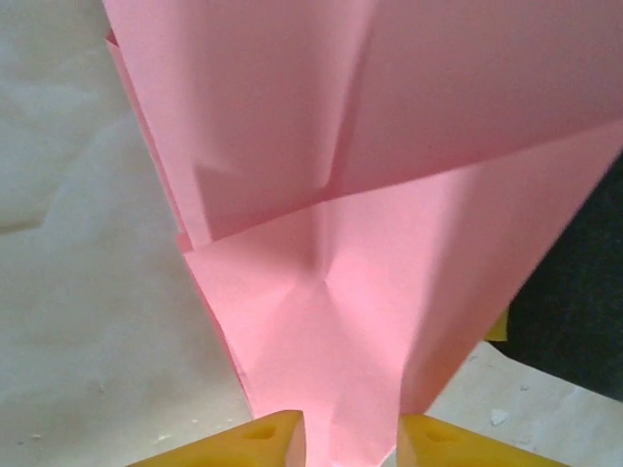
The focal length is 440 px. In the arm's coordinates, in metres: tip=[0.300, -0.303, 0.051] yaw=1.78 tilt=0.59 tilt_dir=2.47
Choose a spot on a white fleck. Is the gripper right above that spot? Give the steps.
White fleck: pixel (498, 415)
Spot straight below the gripper: (316, 403)
Error right in the picture ≈ 0.081 m
Error up in the picture ≈ -0.025 m
Picture right, in the arm's axes = (cos(yaw), sin(yaw)) = (cos(1.78), sin(1.78)) = (-0.208, 0.978)
Picture up, in the arm's axes = (-sin(yaw), cos(yaw)) = (-0.978, -0.208)
Move = error right · picture right + error up · picture up = 0.081 · (-0.208, 0.978) + (-0.025) · (-0.978, -0.208) = (0.008, 0.084) m
New position = tip + move = (0.300, -0.303) + (0.008, 0.084) = (0.308, -0.219) m
Distance to move = √(0.008² + 0.084²) = 0.084 m
Lined up (within 0.02 m)? 0.084 ≥ 0.02, so no
